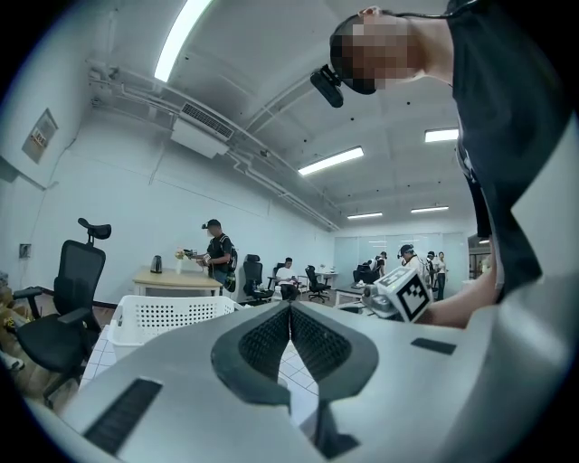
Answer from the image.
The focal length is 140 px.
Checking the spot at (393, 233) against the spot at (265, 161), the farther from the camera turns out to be the spot at (393, 233).
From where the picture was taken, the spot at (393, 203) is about 4.65 m away.
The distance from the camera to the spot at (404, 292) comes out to 0.15 m.
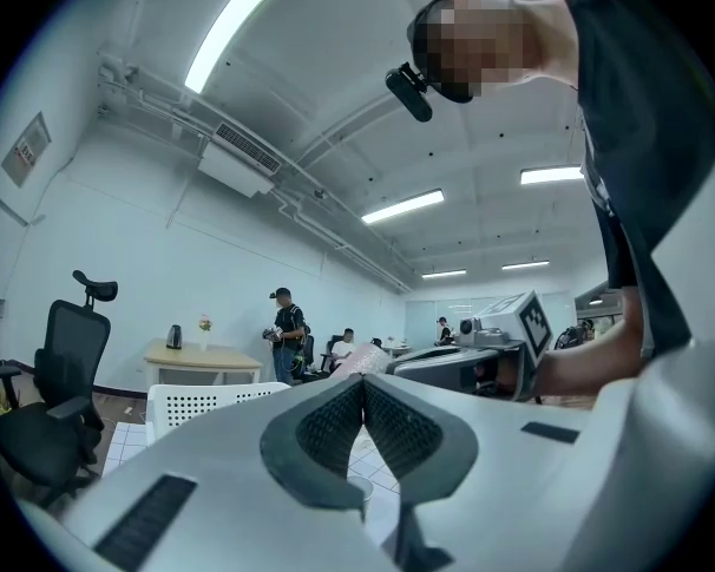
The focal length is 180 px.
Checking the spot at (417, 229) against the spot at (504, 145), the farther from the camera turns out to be the spot at (417, 229).
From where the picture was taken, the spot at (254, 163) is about 1.74 m away.
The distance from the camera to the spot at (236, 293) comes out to 2.29 m.
